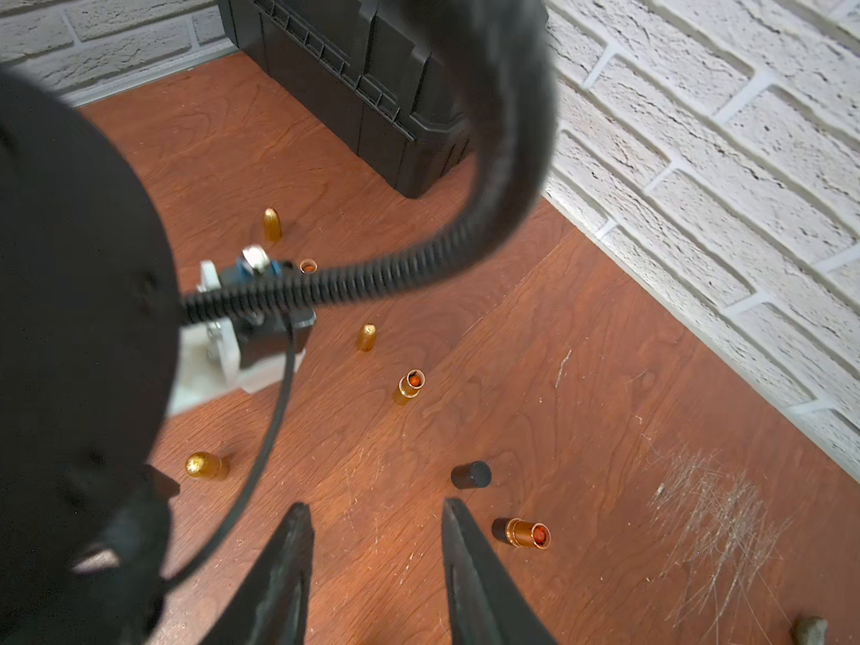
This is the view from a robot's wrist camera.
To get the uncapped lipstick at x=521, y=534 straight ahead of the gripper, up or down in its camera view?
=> Down
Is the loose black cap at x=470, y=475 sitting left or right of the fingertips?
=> Right
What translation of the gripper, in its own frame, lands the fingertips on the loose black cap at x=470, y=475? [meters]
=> 0.073 m to the right, then 0.161 m down, then 0.156 m forward
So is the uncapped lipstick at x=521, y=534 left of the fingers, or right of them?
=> Right
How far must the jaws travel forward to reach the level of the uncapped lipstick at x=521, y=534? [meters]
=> 0.126 m
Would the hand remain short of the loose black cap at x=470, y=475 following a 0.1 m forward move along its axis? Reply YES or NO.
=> YES
